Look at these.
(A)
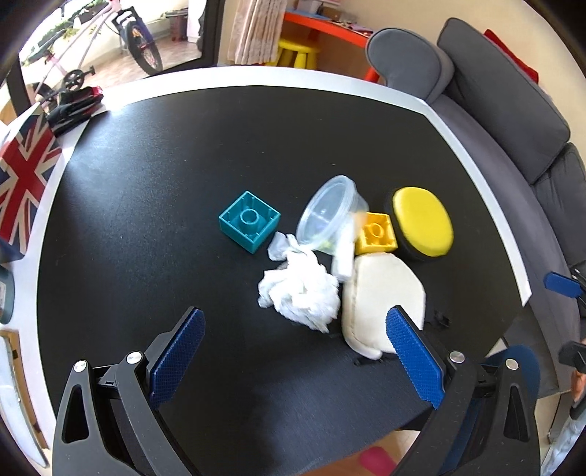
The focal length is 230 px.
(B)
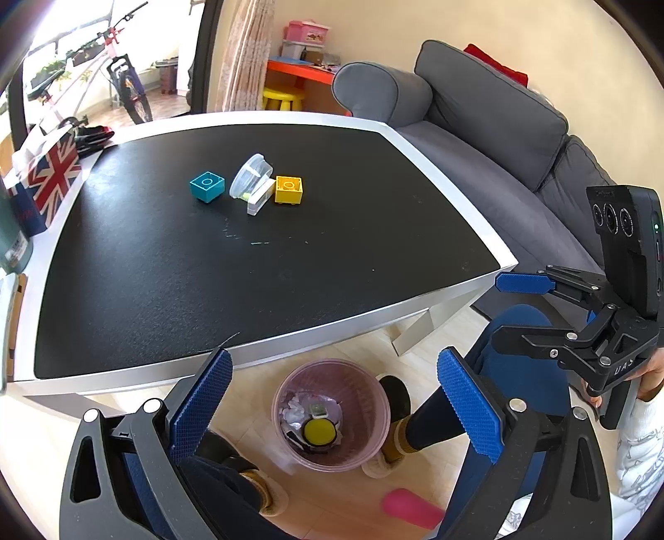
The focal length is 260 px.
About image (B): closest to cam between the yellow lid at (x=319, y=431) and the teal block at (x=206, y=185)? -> the teal block
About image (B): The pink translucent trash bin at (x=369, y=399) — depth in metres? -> 0.468 metres
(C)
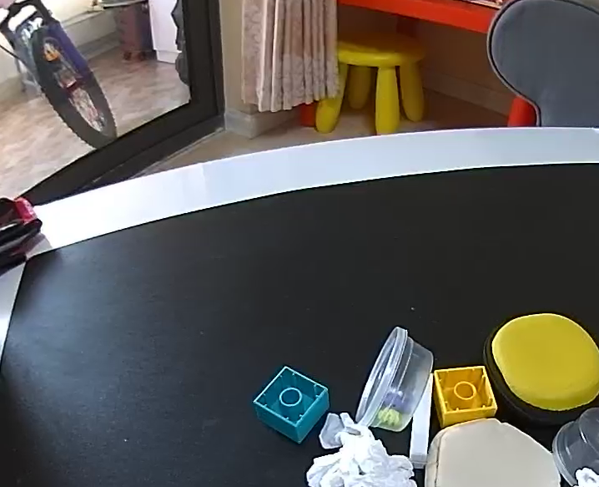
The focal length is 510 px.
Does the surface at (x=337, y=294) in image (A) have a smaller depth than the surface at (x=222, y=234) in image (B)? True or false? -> true
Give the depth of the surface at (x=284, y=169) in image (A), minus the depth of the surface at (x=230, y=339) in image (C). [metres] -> -0.143 metres
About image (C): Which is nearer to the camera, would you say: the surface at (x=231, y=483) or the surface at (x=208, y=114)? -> the surface at (x=231, y=483)
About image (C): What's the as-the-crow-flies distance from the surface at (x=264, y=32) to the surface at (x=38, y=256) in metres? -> 1.025 metres
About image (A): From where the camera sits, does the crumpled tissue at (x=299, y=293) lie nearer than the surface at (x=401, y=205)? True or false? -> true
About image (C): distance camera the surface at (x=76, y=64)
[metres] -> 1.523 metres
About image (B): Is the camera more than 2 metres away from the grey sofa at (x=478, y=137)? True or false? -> false
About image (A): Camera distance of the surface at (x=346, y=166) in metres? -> 0.230 metres
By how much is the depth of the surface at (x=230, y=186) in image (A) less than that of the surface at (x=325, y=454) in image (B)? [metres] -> 0.297 metres
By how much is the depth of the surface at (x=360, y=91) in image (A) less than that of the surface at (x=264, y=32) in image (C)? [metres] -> 0.971 metres
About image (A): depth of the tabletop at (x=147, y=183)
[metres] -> 0.170 metres
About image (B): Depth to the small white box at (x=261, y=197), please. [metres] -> 0.273 metres
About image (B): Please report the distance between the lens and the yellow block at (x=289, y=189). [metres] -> 0.287 metres
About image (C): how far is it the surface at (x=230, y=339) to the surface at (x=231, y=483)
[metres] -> 0.109 metres
